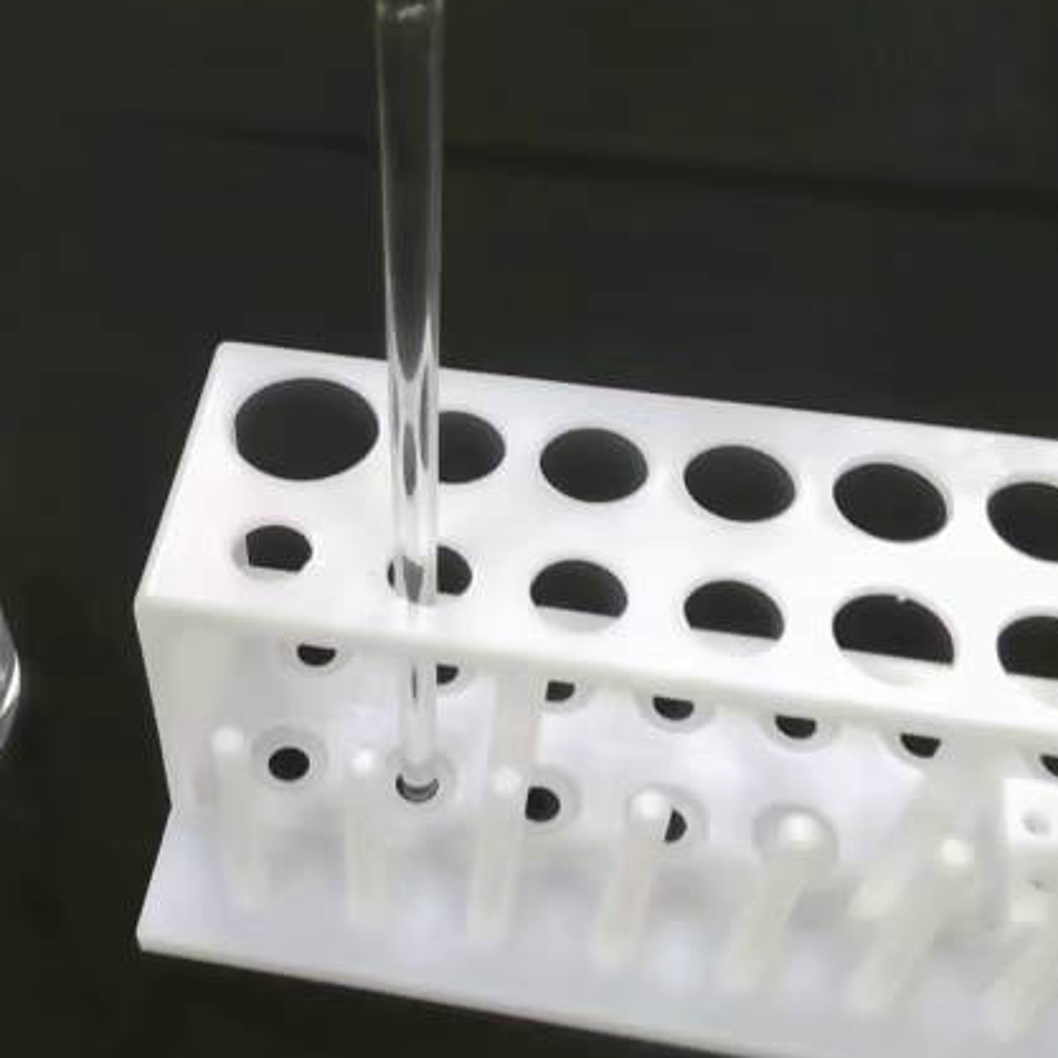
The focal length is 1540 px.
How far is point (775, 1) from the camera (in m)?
0.552
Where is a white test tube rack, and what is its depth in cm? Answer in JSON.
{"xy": [711, 858], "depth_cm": 34.7}
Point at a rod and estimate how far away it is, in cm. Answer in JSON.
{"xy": [412, 490], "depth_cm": 26.7}
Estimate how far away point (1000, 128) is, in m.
0.508
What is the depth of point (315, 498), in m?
0.304
